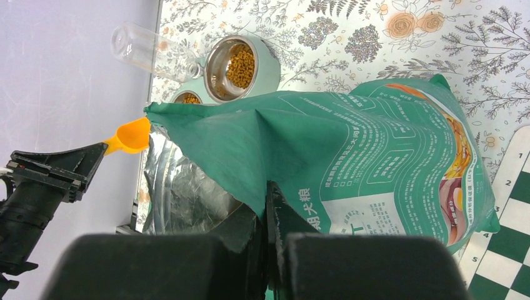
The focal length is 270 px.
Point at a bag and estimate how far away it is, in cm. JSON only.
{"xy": [367, 153], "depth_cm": 16.5}
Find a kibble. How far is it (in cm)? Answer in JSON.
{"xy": [240, 74], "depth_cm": 55.6}
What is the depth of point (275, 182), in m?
0.150
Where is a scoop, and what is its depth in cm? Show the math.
Pixel: (129, 140)
Edge pixels: (122, 125), (132, 153)
Apparent span = sqrt((132 - 122)^2 + (153 - 125)^2) = 30 px
Actual span: about 5.9 cm
Distance from the camera = focal length * actual span / apparent span = 270 * 5.9 / 30 = 53.1 cm
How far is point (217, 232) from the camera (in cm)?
7.9
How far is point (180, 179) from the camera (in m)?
0.161
